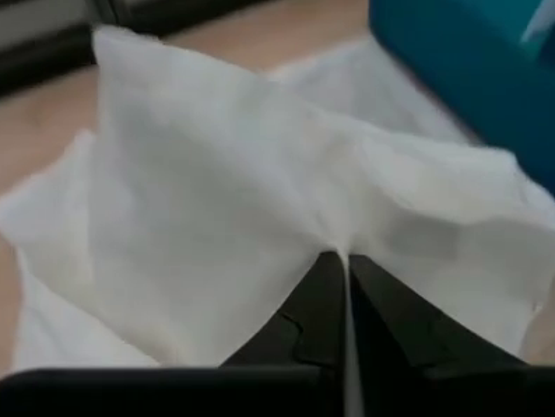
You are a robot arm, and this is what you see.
point 316,336 distance from viewpoint: 66 millimeters
point 312,30 depth from viewpoint: 304 millimeters
3D dist point 316,336 to point 284,308: 11 millimeters
nearer the camera, point 284,308 or point 414,119: point 284,308
depth of point 357,109: 270 millimeters
estimated 3D distance, point 357,109 to point 312,30: 75 millimeters
distance camera to point 318,2: 317 millimeters
